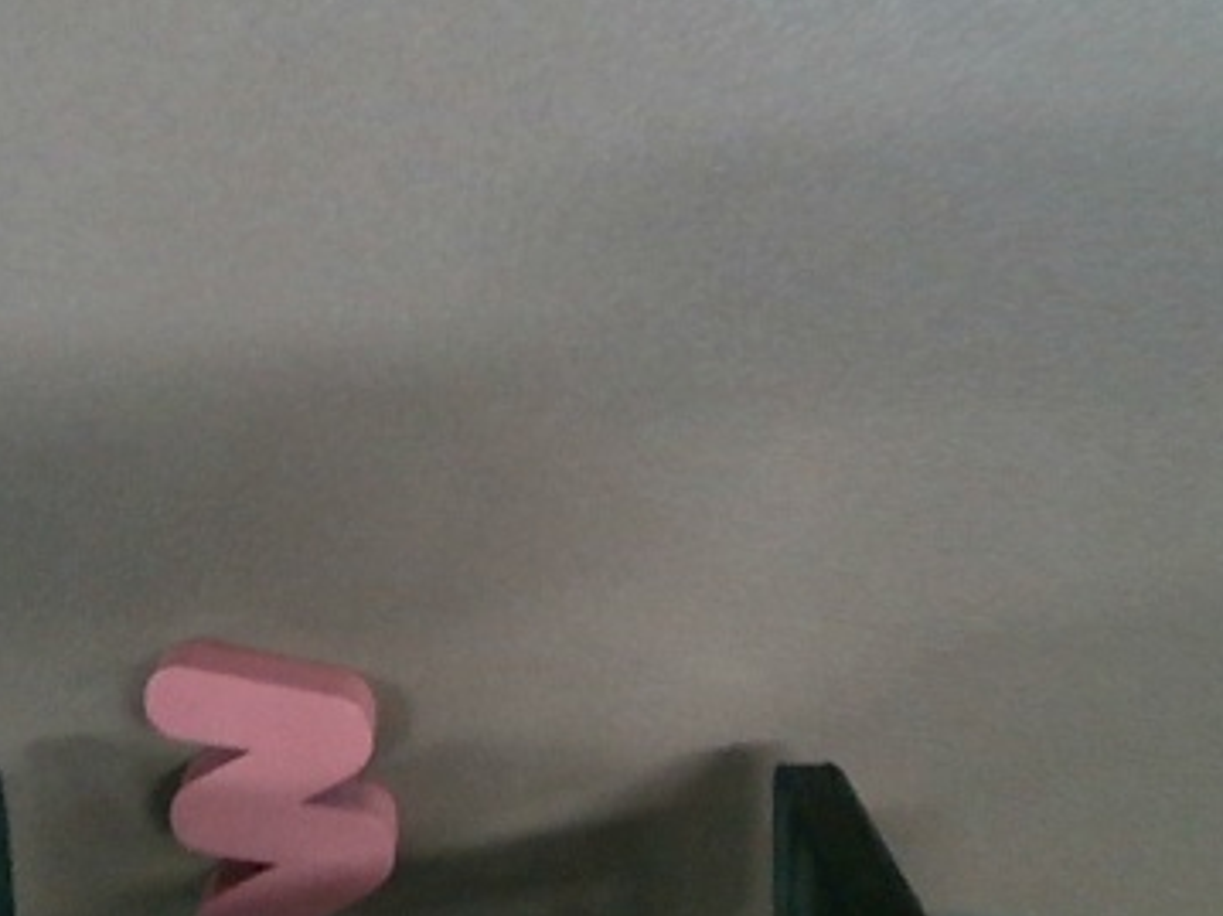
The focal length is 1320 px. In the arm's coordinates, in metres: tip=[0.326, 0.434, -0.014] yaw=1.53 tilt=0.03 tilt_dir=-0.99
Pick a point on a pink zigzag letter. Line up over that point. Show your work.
Pink zigzag letter: pixel (270, 795)
Where the gripper would land: (394, 788)
Gap right in the image ≈ -0.012 m
Gap up in the image ≈ 0.008 m
Image right, in the arm's axes = (cos(yaw), sin(yaw)) = (cos(1.53), sin(1.53)) = (0.041, 0.999)
Image up, in the arm's axes = (-sin(yaw), cos(yaw)) = (-0.999, 0.041)
Move = gap right × image right + gap up × image up = -0.012 × (0.041, 0.999) + 0.008 × (-0.999, 0.041) = (-0.008, -0.012) m
New position = tip + move = (0.326, 0.434) + (-0.008, -0.012) = (0.318, 0.422) m
Length of the move = √((-0.008)² + (-0.012)²) = 0.014 m
Lined up before the move (within 0.02 m)? 0.014 < 0.02, so yes
